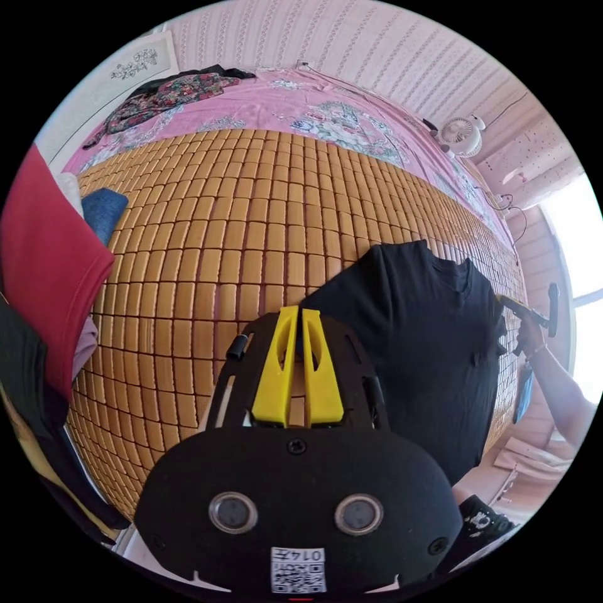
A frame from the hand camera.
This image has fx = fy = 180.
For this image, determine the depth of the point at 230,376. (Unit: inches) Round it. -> The point at 230,376 sits about 3 in away.
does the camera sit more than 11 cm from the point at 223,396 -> no
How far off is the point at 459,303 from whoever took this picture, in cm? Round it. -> Somewhere near 26 cm.
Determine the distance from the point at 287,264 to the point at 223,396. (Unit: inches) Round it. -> Just about 6 in.
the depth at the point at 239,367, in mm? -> Depth: 76 mm.
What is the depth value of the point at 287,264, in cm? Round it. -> The depth is 19 cm.
